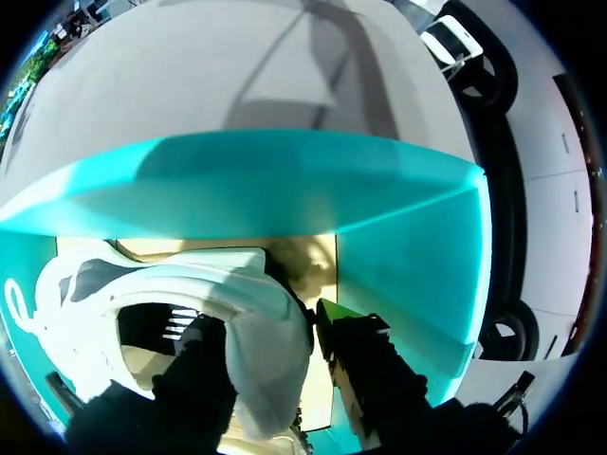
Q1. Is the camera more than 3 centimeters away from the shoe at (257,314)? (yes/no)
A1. Yes.

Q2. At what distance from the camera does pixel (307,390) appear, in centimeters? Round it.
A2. That's 16 centimeters.

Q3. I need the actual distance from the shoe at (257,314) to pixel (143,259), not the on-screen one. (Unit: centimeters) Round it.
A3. roughly 14 centimeters

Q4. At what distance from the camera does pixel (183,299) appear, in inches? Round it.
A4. Roughly 3 inches.

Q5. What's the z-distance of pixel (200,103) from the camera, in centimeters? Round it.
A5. Roughly 16 centimeters.

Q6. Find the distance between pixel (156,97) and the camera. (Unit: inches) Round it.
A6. The camera is 6 inches from pixel (156,97).

